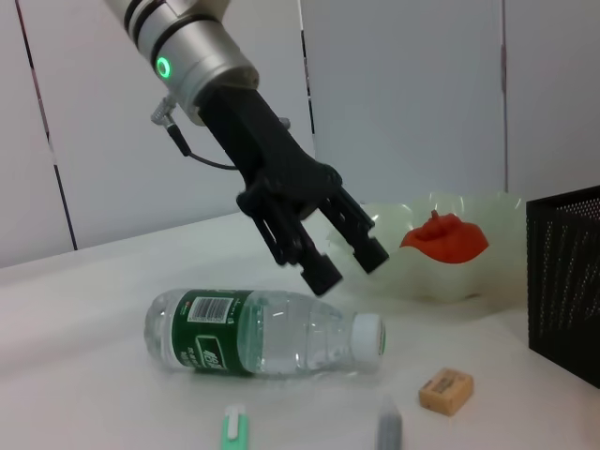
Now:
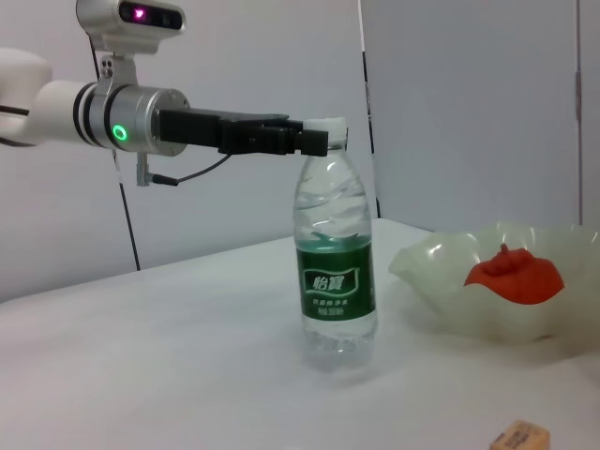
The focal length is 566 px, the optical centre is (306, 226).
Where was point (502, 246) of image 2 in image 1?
[433, 212]
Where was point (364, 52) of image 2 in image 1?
[302, 32]
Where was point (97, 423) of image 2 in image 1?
[38, 395]
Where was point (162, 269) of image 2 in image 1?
[101, 248]
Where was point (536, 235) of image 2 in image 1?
[465, 204]
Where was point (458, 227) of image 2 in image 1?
[395, 200]
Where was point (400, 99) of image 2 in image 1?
[338, 76]
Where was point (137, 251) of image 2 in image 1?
[74, 231]
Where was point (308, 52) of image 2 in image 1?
[246, 27]
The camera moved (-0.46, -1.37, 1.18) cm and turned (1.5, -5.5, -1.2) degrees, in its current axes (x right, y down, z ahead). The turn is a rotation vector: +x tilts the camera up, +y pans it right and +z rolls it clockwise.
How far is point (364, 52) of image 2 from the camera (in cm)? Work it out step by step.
Match in image 1: (302, 32)
Lens distortion: small
With the camera's turn undone = (302, 32) rotated by (-1.5, 5.5, 1.2) degrees = (360, 48)
Parallax in x = 360 - 364 = -4 px, too small to triangulate
Depth by eye ≈ 90.5 cm
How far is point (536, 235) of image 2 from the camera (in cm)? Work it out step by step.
Match in image 1: (465, 204)
Lens distortion: small
With the camera's turn undone = (465, 204) rotated by (-1.5, 5.5, 1.2) degrees = (526, 222)
Parallax in y = 222 - 235 = -13 px
Pixels from centre = 222 - 226 = -4 px
Depth = (focal length × move down - pixels from centre × move ahead) / parallax = (566 × (-1.37) - (-4) × 1.18) / (-13) = (-775.42 - (-4.72)) / (-13) = -770.7 / (-13) = 59.3 cm
